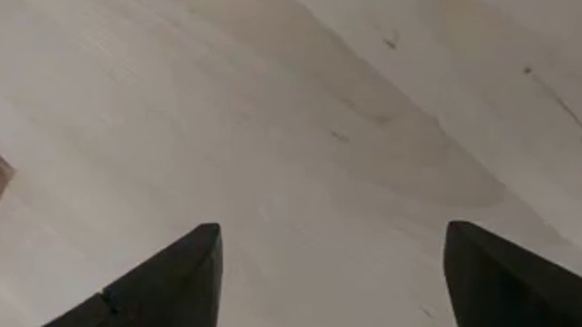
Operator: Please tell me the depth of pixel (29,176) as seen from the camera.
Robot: Close to 6.7 inches.
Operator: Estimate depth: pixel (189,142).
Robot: 5.9 inches from the camera.
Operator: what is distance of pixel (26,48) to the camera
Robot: Around 5.8 inches.
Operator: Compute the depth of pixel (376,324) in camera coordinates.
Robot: About 6.4 inches from the camera.
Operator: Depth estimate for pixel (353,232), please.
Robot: Depth: 5.9 inches.
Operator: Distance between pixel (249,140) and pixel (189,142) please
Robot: About 0.7 inches.
